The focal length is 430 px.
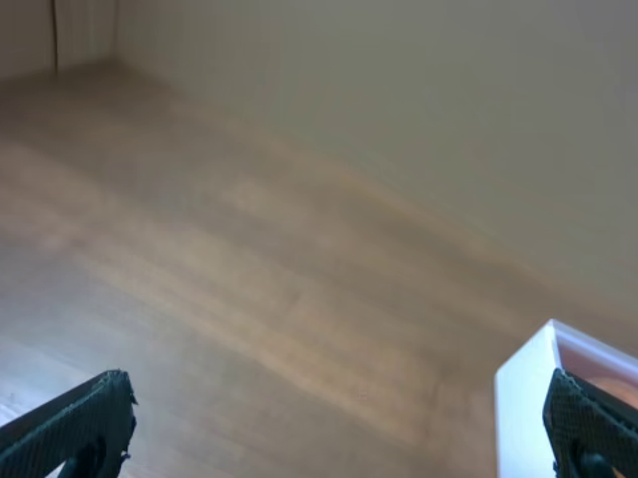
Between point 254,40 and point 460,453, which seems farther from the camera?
point 254,40

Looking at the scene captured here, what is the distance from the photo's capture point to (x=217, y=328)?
39.5 cm

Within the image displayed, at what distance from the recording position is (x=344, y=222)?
581mm

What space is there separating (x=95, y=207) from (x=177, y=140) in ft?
0.588

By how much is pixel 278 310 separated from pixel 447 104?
360mm

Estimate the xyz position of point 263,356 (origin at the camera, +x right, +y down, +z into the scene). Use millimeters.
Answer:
(-49, 105, 389)

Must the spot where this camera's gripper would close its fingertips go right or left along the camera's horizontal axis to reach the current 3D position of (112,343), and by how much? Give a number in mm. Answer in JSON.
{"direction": "left", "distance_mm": 170}

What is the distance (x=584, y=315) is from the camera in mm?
596

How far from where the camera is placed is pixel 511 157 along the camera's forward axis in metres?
0.581

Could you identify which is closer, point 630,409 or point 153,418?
point 630,409

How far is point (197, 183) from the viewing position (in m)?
0.542

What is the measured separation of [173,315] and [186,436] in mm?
110

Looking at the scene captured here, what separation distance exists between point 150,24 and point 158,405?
1.903ft

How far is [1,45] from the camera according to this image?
54.3cm

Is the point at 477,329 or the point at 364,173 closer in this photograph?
the point at 477,329

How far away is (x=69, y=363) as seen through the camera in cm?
33.2

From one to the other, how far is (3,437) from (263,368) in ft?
1.061

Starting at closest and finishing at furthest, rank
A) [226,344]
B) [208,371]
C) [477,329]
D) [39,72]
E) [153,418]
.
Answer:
[153,418], [208,371], [226,344], [477,329], [39,72]

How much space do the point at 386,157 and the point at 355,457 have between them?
1.413ft

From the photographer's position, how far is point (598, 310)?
24.36 inches

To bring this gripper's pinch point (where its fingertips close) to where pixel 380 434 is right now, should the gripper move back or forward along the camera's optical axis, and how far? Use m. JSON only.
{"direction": "forward", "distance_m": 0.270}

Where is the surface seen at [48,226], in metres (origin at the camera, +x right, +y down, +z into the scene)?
(-0.257, -0.012, 0.421)

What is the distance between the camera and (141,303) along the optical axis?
390mm

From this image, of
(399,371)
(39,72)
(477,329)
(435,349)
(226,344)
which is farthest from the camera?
(39,72)

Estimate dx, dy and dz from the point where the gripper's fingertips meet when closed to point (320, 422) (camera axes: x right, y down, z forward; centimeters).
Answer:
(-0.2, 11.9, 26.2)

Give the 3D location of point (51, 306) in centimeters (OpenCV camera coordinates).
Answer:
(-21.9, 5.5, 36.2)

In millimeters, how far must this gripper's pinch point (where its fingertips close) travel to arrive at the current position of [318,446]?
279
